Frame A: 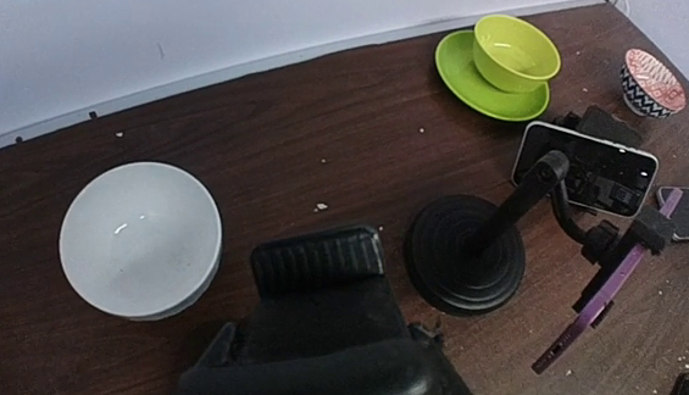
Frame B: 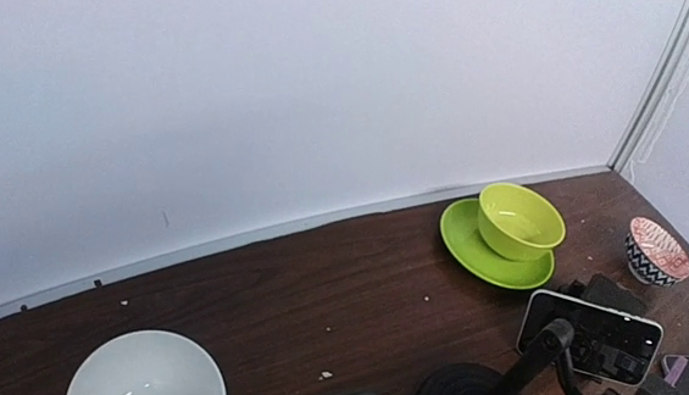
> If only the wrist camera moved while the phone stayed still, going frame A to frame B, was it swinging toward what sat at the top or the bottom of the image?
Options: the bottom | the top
the top
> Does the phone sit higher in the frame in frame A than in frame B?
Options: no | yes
yes
